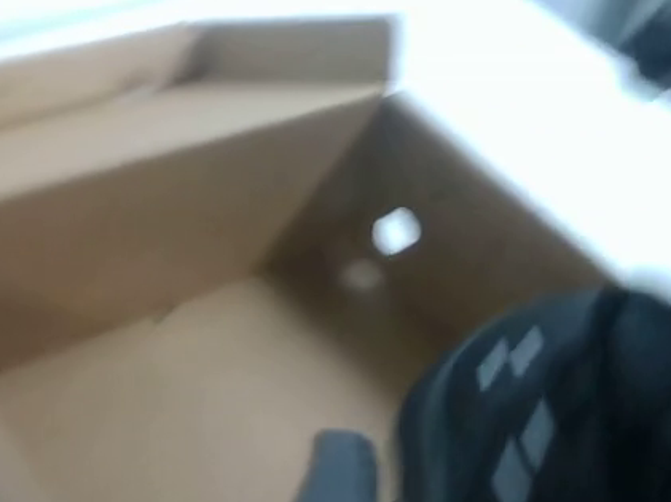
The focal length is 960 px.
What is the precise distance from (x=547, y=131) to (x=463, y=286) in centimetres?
27.6

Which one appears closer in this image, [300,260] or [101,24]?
[300,260]

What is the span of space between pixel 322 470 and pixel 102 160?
38.7 centimetres

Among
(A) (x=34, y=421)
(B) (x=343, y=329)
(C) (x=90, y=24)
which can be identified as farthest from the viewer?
(C) (x=90, y=24)

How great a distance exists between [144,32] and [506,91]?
13.01 inches

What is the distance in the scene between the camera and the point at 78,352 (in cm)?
52.5

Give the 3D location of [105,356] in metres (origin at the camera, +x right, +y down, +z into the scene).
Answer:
(-0.127, 0.058, 0.528)

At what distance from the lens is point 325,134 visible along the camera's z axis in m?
0.55

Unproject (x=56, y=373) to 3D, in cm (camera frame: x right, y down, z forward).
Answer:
(-15.0, 6.6, 51.2)

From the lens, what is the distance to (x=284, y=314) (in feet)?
1.91

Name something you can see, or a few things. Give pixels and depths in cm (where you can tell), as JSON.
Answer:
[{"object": "shoe", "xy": [587, 480]}, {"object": "box wall", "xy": [110, 209], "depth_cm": 47.8}]

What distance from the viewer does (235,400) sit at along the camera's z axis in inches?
20.76

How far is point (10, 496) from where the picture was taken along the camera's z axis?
1.103ft

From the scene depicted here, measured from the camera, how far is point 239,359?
549mm

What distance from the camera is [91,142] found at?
50.1 centimetres

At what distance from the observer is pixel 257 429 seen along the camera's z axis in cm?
51.7

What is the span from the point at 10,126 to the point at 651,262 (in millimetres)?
455

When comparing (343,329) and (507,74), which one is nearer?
(343,329)
